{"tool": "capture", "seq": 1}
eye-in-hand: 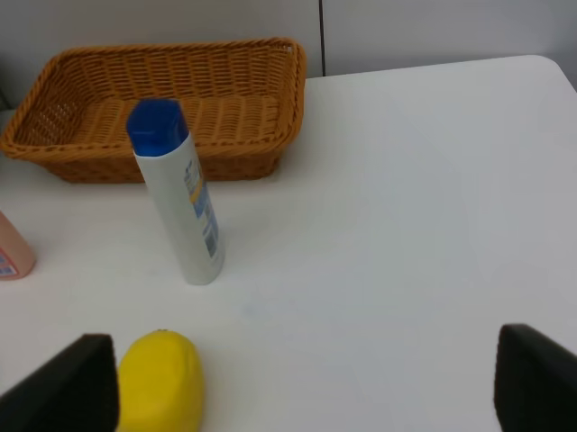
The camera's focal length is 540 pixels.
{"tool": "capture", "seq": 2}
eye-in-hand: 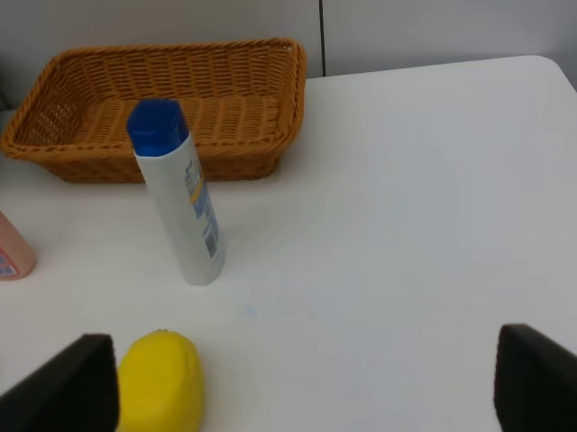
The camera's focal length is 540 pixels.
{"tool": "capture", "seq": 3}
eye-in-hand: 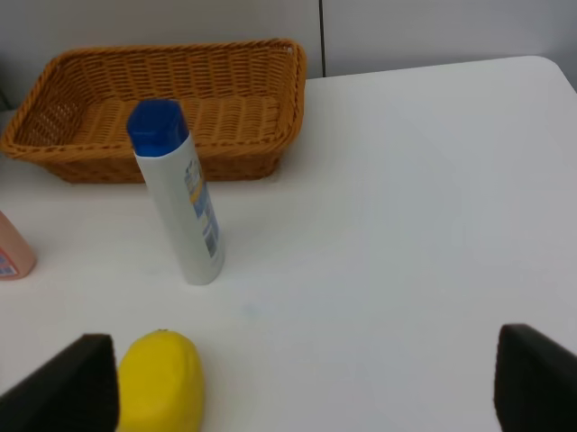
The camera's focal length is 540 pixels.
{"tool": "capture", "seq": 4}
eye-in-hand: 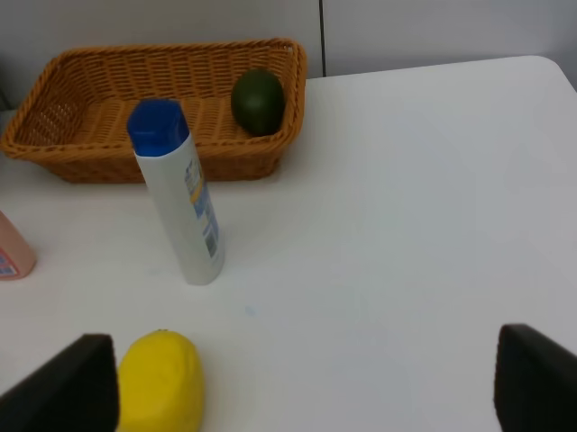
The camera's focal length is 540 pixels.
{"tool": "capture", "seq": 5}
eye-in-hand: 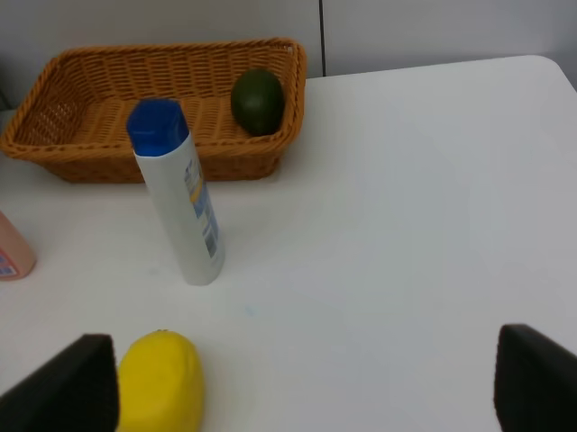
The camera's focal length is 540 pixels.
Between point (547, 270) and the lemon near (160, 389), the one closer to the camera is the lemon near (160, 389).
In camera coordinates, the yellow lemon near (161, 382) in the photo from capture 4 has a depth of 35.6 centimeters.
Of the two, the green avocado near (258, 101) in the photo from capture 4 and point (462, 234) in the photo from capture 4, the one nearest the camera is point (462, 234) in the photo from capture 4.
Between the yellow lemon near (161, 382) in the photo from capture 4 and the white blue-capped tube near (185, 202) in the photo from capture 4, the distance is 12.7 centimeters.
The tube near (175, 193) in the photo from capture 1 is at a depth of 38.9 centimeters.
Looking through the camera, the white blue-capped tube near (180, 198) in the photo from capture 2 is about 39.4 centimeters away.
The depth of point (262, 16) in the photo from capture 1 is 64.1 centimeters.
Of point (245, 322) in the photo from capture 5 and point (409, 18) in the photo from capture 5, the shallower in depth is point (245, 322) in the photo from capture 5.
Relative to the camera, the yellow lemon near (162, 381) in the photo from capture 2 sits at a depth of 35.7 centimeters.
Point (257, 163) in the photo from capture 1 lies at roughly 53.0 centimeters from the camera.
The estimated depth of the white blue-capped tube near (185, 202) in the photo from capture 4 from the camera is 39.9 centimeters.
